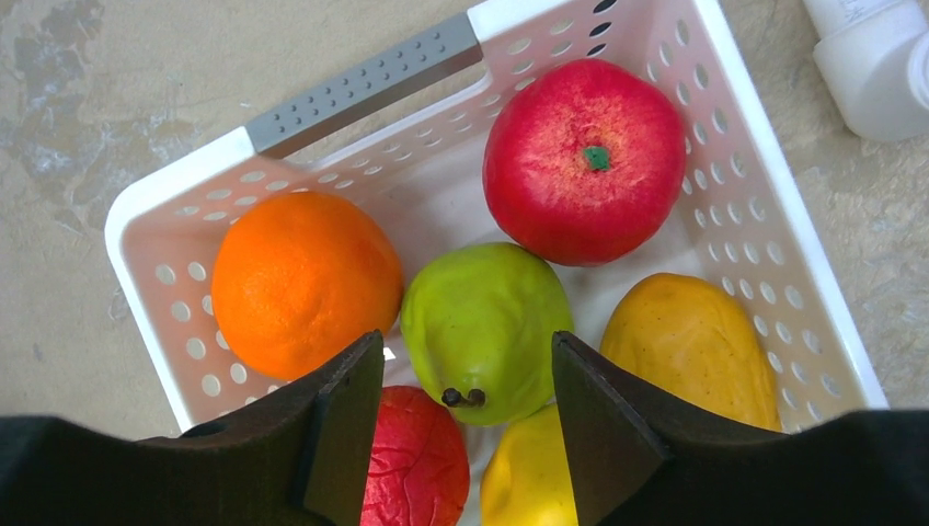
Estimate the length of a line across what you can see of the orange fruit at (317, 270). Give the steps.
Real size ≈ 6.9 cm
Opposite edges: (218, 322), (385, 235)
Size in pixels = √((385 − 218)² + (322 − 235)²) = 188 px
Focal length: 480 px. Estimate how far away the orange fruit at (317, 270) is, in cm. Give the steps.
Distance = focal length × real size ÷ size in pixels = 480 × 6.9 ÷ 188 = 17.6 cm
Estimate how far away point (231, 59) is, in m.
0.242
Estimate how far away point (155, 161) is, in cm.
25.0
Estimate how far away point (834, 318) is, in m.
0.134
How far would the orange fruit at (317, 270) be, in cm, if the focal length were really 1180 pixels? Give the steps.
Distance = focal length × real size ÷ size in pixels = 1180 × 6.9 ÷ 188 = 43.3 cm
